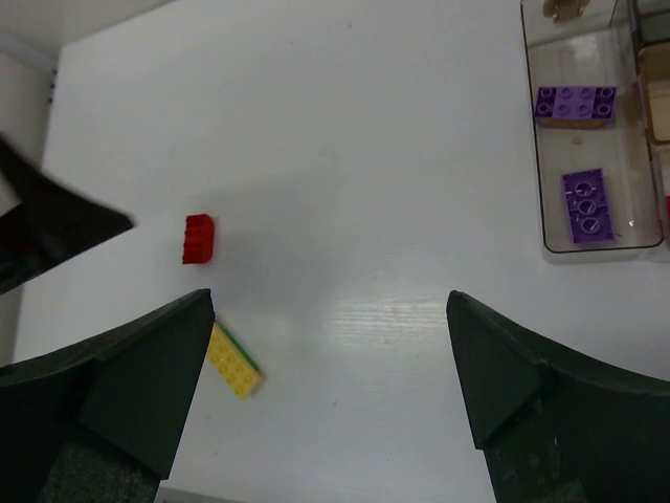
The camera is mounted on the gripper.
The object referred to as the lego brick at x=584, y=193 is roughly 6 cm long.
